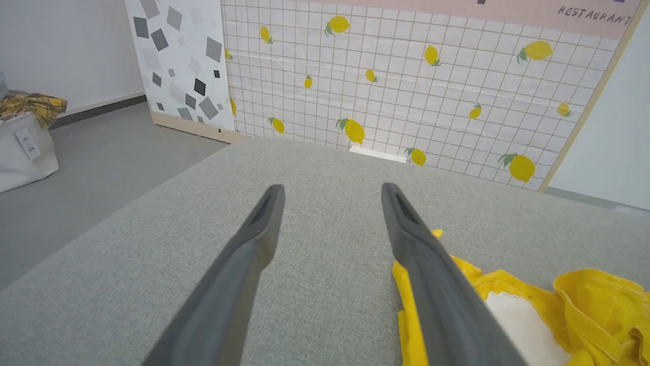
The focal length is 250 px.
<question>distance from the point at [502, 304] to the point at [165, 25] in cm? Leave out the unit.</question>
<answer>136.4</answer>
<question>i need the depth for the point at [502, 304]
Report lengths in cm. Leave out the unit.</question>
<answer>19.8</answer>
<question>what is distance of the point at [165, 25] to the camera
Report lengths in cm. Leave out the unit.</question>
<answer>101.9</answer>
